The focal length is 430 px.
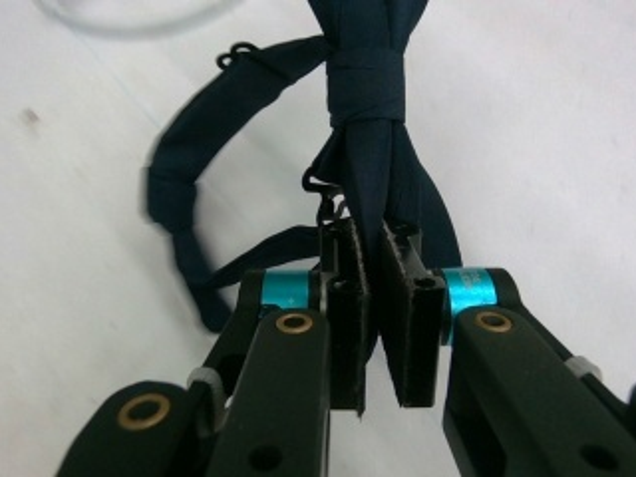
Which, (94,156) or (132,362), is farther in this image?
(94,156)

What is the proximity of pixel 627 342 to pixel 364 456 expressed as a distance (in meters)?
0.09

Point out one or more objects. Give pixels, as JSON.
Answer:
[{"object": "dark bow tie", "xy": [368, 130]}]

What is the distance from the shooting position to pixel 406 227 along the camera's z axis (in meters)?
0.09

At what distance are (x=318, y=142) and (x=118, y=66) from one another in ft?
0.34

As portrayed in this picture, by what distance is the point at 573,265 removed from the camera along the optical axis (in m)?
0.15

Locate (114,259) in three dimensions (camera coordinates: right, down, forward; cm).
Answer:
(-7.7, 0.8, 16.5)

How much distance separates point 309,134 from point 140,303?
9.2 centimetres

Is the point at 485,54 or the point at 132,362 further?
the point at 485,54

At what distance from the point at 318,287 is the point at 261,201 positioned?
0.09 meters

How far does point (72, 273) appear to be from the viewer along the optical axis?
16.4 cm

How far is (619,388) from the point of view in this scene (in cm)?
13.5

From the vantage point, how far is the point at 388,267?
0.09 metres

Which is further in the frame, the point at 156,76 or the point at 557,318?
the point at 156,76

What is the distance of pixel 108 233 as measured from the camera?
6.64 inches

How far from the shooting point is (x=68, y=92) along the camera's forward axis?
196 millimetres

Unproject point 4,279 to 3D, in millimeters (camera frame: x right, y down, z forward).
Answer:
(-120, 16, 166)

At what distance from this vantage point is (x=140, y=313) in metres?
0.16
